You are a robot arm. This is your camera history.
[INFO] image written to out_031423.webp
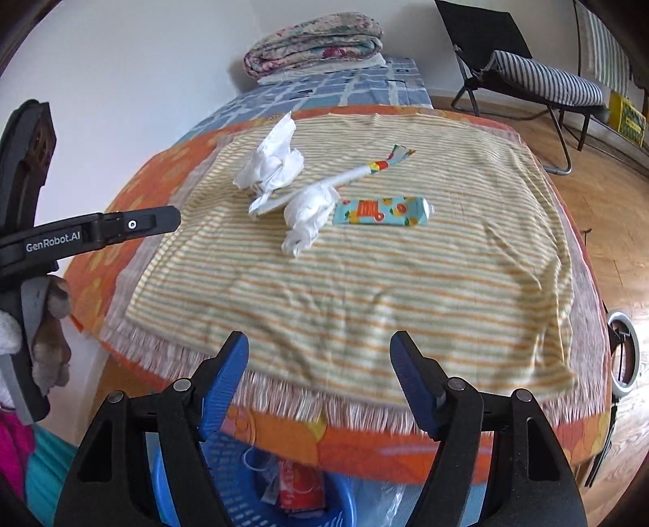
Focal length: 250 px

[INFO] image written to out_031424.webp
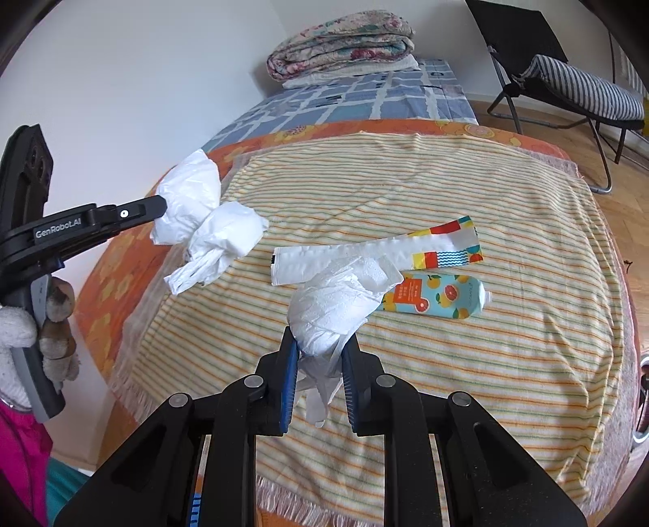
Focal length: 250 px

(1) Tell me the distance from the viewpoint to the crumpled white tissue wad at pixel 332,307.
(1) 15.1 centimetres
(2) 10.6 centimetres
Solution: (2) 10.6 centimetres
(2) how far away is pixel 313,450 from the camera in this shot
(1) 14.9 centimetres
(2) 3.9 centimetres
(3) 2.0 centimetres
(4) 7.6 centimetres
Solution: (1) 14.9 centimetres
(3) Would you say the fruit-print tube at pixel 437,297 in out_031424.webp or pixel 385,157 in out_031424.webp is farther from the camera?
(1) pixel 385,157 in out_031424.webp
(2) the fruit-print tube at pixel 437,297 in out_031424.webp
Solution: (1) pixel 385,157 in out_031424.webp
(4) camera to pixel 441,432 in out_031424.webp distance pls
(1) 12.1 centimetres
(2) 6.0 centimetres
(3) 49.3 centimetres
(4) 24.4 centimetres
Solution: (2) 6.0 centimetres
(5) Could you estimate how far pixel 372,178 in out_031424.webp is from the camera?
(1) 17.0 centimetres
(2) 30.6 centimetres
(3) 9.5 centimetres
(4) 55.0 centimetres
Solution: (2) 30.6 centimetres
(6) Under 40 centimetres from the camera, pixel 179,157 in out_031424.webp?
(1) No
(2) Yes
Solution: (1) No
